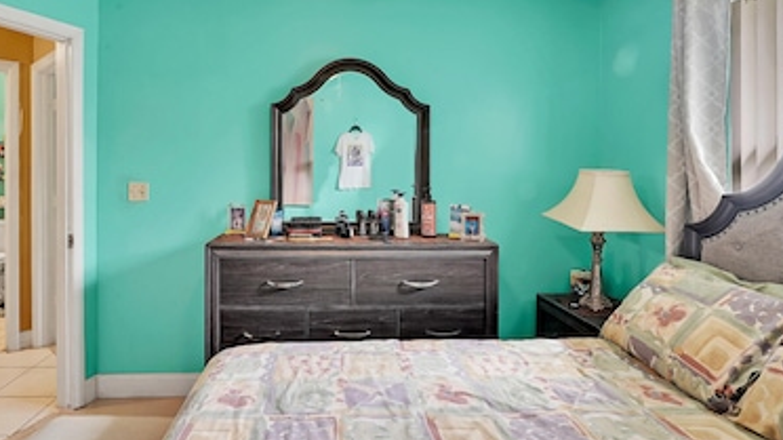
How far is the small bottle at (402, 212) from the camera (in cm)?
295.3
